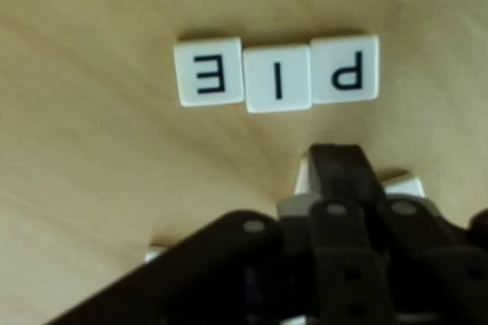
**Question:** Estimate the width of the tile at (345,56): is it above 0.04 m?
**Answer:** no

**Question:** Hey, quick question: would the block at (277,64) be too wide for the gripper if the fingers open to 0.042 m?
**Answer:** no

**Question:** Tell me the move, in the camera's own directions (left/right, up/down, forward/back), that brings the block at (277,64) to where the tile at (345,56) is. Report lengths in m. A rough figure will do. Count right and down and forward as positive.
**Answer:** (0.02, 0.00, 0.00)

